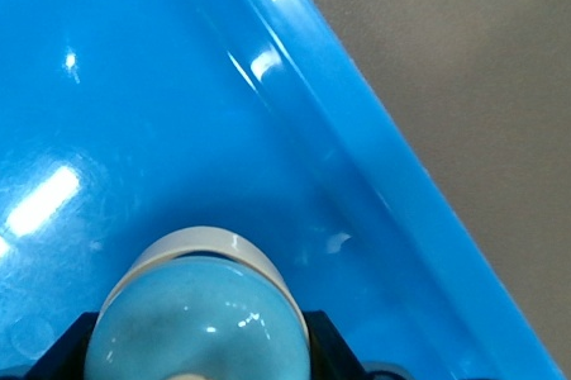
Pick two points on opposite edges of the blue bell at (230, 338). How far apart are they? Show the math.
Real span ~ 5.4 cm
Edge pixels: (90, 338), (309, 338)
Span in the image = 309 - 90 = 219 px
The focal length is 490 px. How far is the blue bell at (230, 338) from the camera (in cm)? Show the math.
Distance = focal length * real span / span in the image = 490 * 5.4 / 219 = 12.1 cm
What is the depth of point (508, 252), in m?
0.166
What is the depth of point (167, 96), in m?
0.159
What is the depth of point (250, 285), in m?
0.120
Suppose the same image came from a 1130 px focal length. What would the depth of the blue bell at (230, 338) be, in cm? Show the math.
Distance = focal length * real span / span in the image = 1130 * 5.4 / 219 = 27.9 cm
